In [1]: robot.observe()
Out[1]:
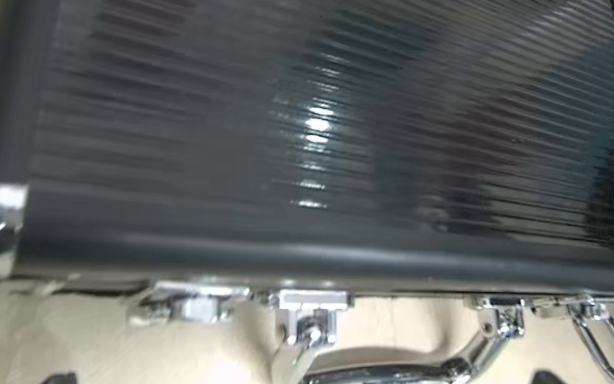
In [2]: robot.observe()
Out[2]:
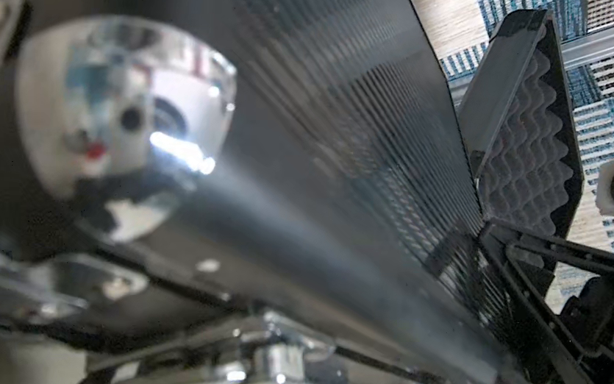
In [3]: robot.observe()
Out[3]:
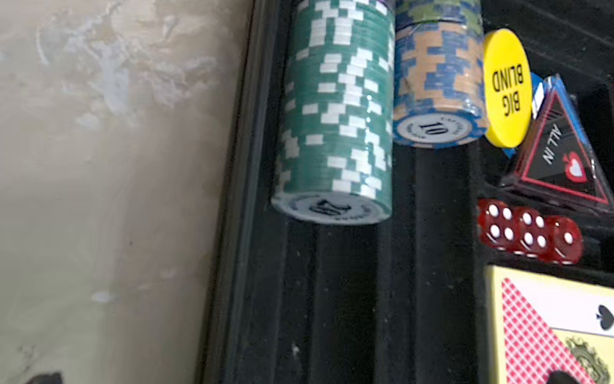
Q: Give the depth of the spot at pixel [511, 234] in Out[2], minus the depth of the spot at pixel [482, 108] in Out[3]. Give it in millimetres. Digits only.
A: 80
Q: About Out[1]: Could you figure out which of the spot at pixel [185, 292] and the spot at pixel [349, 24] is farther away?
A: spot at pixel [349, 24]
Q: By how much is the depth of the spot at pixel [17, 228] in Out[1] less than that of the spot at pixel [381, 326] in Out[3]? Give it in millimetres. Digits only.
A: 69
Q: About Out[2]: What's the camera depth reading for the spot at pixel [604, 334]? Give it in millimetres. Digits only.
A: 242
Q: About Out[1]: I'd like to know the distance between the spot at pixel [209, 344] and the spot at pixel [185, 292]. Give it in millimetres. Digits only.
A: 52
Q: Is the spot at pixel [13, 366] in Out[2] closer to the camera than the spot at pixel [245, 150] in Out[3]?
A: Yep.
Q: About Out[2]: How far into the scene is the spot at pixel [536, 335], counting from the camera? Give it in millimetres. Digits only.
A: 255
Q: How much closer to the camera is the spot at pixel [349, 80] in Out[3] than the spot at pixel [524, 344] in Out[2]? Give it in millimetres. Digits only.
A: 107
